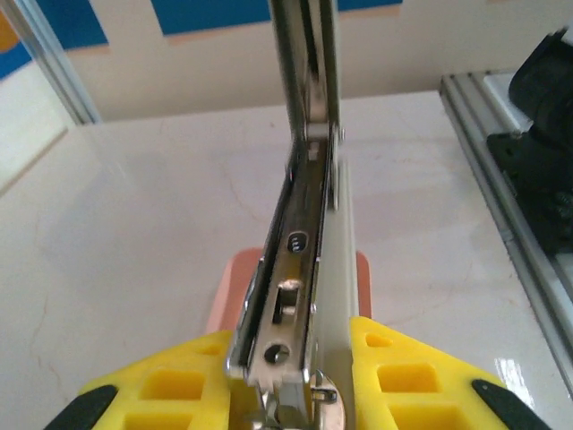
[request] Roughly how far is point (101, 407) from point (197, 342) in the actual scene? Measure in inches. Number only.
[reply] 1
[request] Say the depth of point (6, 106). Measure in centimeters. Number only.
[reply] 60
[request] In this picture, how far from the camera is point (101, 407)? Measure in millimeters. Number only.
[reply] 57
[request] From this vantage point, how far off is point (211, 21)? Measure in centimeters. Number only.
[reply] 61
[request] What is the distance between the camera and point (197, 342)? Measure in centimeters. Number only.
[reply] 8
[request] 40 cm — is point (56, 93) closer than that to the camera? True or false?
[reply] False.
